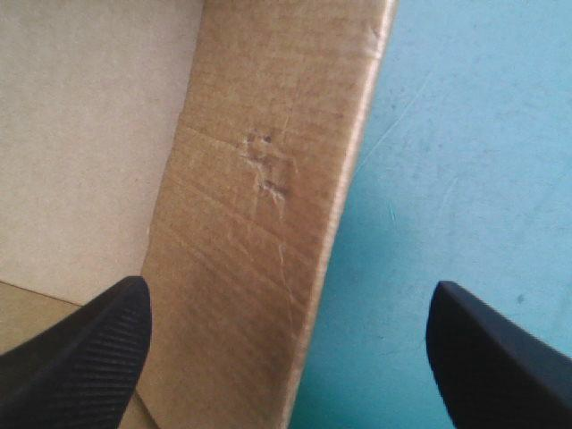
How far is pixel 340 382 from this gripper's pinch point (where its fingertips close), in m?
0.134

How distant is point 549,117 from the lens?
0.735ft

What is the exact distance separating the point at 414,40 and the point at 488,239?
4.32 inches

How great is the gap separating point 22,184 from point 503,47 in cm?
26.3

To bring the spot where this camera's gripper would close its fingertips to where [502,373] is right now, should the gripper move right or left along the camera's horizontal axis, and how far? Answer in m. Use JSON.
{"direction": "right", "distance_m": 0.040}

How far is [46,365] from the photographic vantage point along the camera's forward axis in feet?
0.248

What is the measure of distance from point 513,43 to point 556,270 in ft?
0.382

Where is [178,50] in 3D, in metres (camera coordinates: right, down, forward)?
(-0.057, -0.076, 0.236)

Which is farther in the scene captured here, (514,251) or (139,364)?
(514,251)

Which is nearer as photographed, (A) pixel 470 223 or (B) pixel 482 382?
(B) pixel 482 382

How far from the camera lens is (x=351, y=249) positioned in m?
0.234

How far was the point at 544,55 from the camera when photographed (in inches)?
8.85

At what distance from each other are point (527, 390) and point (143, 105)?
8.49 inches

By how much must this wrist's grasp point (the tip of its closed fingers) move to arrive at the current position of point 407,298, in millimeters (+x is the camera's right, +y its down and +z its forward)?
(63, 22, 108)

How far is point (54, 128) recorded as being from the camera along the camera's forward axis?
0.241 meters

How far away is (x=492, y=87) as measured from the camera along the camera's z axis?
0.227m

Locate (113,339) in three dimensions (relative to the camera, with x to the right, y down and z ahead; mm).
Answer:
(-38, 32, 98)

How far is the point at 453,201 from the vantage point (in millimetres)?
228

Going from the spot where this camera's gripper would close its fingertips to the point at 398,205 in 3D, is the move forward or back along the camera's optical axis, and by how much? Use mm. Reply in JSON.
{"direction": "forward", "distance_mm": 109}

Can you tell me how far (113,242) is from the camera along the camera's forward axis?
9.41 inches

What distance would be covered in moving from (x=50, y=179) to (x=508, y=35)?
252mm

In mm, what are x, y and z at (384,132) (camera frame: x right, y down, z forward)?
(52, -32, 232)

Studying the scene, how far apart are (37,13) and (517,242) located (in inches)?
11.03

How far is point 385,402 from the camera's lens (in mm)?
232
